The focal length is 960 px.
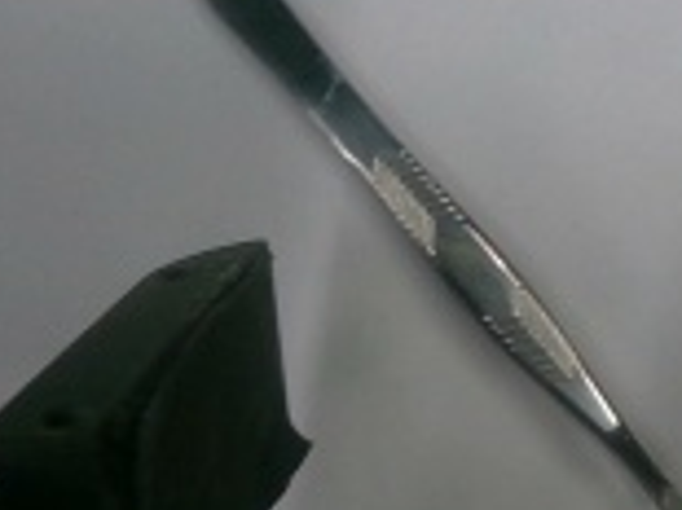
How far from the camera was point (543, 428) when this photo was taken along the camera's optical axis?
0.377ft

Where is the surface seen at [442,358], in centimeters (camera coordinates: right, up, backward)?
(1.2, -1.3, -11.6)

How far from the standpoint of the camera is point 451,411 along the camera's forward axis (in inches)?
4.55

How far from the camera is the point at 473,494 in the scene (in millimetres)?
116

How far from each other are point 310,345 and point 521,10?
4.7 cm

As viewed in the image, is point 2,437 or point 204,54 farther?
point 204,54

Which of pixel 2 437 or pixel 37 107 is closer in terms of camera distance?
pixel 2 437

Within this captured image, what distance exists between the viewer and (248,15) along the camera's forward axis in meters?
0.117

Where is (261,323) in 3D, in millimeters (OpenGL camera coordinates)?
(-7, -7, -95)

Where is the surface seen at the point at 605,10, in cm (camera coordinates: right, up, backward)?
(3.2, 3.0, -11.4)

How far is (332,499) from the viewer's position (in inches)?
4.59

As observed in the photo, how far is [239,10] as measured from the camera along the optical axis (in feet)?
0.383

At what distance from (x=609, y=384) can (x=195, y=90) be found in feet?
0.197

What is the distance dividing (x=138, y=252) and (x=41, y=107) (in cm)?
1.9

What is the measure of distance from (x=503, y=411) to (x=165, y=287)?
0.046 meters

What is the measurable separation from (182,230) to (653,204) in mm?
56

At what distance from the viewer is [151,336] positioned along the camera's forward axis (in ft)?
0.263

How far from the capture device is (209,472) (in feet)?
0.272

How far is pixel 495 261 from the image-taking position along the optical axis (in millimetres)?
115

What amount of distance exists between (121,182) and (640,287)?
6.2cm
